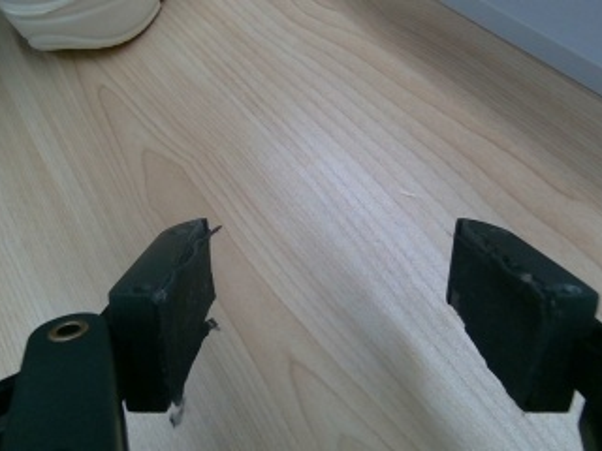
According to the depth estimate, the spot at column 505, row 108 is 18.6 centimetres from the camera.
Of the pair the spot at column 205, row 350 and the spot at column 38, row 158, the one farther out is the spot at column 38, row 158.
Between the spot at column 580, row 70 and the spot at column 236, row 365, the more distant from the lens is the spot at column 580, row 70.
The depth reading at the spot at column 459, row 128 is 18.5 centimetres.
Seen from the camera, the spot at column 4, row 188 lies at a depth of 21.1 centimetres.
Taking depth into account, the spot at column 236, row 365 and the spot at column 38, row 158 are 15.7 centimetres apart.
